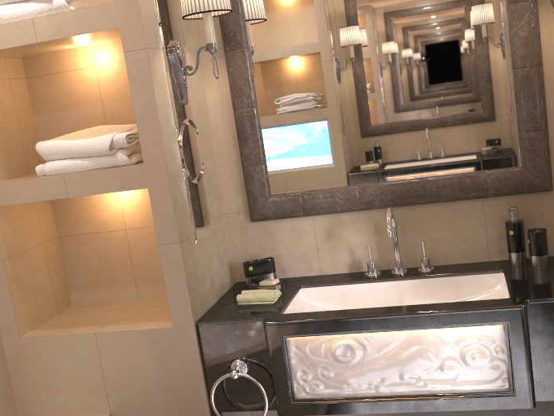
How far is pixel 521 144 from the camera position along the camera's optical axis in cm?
255

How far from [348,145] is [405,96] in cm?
27

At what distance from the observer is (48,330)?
2.68 metres

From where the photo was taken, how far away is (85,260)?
294 centimetres

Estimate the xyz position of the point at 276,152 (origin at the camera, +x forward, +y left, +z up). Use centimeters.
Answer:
(278, 0, 21)

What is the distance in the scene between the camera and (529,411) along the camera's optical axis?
2.67 m

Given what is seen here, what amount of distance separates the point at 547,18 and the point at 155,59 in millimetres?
1343

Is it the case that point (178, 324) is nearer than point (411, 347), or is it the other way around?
point (411, 347)

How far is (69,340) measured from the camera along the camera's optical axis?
2590 mm

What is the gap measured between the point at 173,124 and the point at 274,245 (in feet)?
2.23

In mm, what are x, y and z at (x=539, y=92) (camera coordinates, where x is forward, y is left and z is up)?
(2498, -909, 399)

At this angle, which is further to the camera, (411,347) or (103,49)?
(103,49)

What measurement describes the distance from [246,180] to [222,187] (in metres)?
0.12

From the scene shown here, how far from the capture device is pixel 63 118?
9.34 feet

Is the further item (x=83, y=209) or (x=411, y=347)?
(x=83, y=209)

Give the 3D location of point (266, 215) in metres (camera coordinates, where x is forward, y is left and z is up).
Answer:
(2.81, 0.04, -0.03)

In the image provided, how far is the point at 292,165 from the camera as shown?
277cm

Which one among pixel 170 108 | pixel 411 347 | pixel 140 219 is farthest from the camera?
pixel 140 219

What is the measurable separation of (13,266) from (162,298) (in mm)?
579

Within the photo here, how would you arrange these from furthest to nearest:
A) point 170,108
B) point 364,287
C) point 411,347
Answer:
point 364,287 > point 170,108 > point 411,347

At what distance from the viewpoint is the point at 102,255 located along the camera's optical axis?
9.58 ft

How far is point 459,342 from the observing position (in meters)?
2.24

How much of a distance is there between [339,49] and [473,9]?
0.49 metres
